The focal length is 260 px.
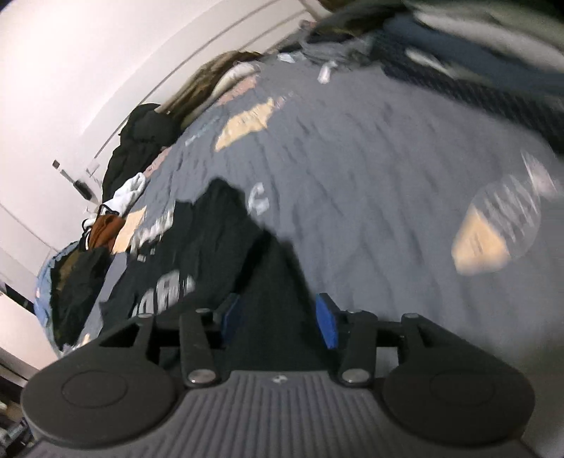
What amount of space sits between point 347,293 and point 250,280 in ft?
0.37

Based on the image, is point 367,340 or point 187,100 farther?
point 187,100

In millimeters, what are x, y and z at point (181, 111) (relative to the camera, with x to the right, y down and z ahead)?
(-495, -633, 1156)

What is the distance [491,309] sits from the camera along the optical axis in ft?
0.44

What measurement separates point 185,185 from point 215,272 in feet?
1.36

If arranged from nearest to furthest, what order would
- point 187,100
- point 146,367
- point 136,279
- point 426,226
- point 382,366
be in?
point 146,367 → point 382,366 → point 426,226 → point 136,279 → point 187,100

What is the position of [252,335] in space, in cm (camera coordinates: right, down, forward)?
(-2.6, 9.4, 23.8)

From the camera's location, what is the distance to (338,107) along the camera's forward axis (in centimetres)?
41.6

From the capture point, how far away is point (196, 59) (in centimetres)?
125.0

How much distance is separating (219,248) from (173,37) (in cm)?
154.3

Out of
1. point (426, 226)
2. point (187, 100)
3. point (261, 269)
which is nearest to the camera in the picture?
point (426, 226)

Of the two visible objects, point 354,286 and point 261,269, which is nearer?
point 354,286

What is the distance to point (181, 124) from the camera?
1.18m

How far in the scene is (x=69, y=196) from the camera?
1.59 meters

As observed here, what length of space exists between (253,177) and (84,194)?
1.89 metres

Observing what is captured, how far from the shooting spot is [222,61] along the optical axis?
3.805 feet

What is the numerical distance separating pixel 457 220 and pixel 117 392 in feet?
0.79

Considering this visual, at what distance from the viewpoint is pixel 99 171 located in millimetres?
1551

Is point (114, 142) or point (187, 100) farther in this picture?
point (114, 142)

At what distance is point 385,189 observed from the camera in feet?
0.84

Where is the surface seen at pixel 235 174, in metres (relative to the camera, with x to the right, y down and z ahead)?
(-0.086, -0.123, 0.500)

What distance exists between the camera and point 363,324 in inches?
3.31

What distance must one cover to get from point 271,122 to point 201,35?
1192 millimetres
